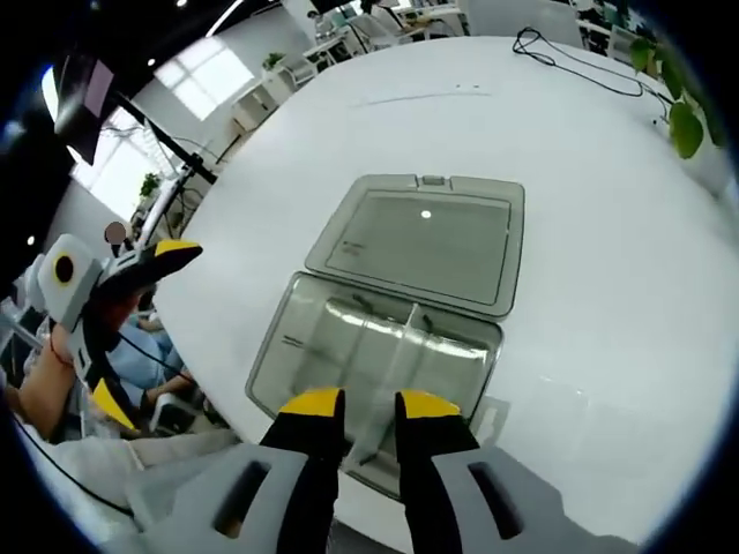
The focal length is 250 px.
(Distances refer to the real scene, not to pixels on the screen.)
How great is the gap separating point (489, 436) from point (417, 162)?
0.271 meters

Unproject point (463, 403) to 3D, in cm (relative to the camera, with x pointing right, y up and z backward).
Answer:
(6.3, -8.1, -14.2)

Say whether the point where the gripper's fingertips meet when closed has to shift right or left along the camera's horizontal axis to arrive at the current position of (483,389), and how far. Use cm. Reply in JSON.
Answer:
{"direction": "right", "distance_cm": 5.4}

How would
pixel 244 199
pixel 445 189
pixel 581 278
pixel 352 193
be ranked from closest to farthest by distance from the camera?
pixel 581 278, pixel 445 189, pixel 352 193, pixel 244 199

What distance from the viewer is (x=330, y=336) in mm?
207

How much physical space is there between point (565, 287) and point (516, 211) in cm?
6.9

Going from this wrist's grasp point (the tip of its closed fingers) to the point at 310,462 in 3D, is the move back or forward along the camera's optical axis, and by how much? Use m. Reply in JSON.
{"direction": "back", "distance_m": 0.068}

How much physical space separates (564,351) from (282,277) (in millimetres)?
280

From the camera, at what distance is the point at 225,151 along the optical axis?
3581 mm

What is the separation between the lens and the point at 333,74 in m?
0.661

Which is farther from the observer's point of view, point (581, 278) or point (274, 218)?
point (274, 218)

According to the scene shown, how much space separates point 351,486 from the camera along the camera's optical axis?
14.4 centimetres

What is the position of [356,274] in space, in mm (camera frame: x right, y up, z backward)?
(-11, 6, -190)

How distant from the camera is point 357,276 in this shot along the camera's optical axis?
7.40 inches

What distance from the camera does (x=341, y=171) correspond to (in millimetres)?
308

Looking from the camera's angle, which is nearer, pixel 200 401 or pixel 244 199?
pixel 244 199

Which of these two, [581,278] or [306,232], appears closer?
[581,278]

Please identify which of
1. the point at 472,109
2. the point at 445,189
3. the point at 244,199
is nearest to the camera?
the point at 445,189

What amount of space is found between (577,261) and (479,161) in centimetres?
14.6

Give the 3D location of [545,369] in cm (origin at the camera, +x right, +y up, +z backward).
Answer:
(11.9, -6.0, -12.8)

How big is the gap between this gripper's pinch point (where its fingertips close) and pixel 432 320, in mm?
59

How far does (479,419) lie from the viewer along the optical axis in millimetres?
101

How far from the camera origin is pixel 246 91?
2.855m

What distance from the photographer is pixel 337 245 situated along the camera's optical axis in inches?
8.31

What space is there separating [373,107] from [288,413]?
0.473 meters

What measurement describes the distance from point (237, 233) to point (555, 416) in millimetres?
470

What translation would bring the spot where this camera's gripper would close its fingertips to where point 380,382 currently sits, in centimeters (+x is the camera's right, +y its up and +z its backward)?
(0.3, -1.4, -4.8)
